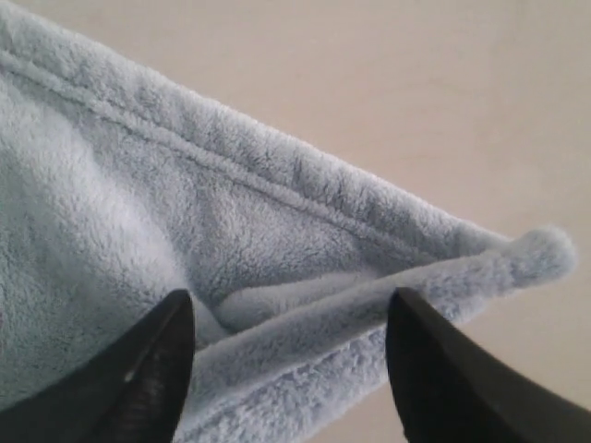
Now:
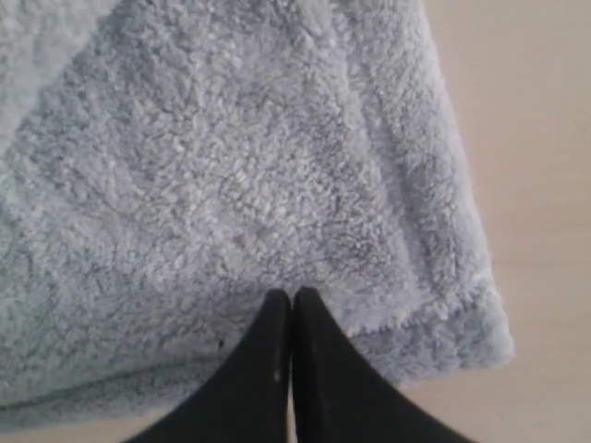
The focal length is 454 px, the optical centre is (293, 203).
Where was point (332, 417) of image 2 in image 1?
on the gripper
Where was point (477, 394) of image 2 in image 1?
out of view
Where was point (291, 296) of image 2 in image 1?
on the gripper
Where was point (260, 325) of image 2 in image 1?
on the gripper
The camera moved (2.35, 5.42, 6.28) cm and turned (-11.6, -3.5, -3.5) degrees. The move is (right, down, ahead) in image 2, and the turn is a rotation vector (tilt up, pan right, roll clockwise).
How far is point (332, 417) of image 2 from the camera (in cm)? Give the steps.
In image 1: it moves with the camera, so can't triangulate
Depth ≈ 6.4 cm
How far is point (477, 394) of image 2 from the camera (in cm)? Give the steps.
In image 1: out of view, so can't triangulate
Depth ≈ 13.2 cm
